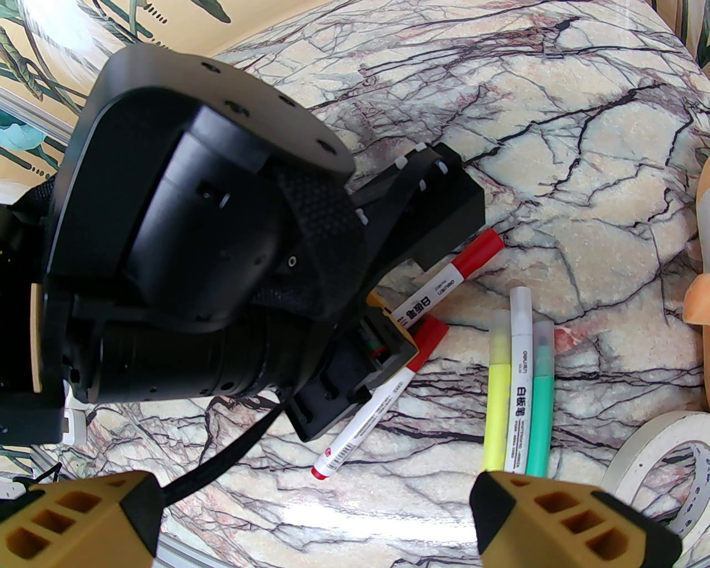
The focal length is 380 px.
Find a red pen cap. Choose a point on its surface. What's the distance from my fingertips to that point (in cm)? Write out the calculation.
Where the fingertips would meet: at (329, 473), depth ≈ 9.0 cm
Red pen cap: at (432, 330), depth ≈ 24.1 cm
Forward = object depth − fingertip depth = 24.1 − 9.0 = 15.1 cm
Right of the fingertips ≈ 7.3 cm
Down from the fingertips ≈ -2.0 cm
Total distance = √(forward² + right² + down²) = √(15.1² + 7.3² + (-2.0)²) = 16.9 cm
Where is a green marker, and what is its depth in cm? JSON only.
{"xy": [543, 330], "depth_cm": 20.4}
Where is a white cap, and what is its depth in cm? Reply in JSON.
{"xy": [521, 298], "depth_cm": 21.2}
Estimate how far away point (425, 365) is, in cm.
24.7
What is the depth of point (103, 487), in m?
0.070
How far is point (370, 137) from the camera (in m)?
0.319
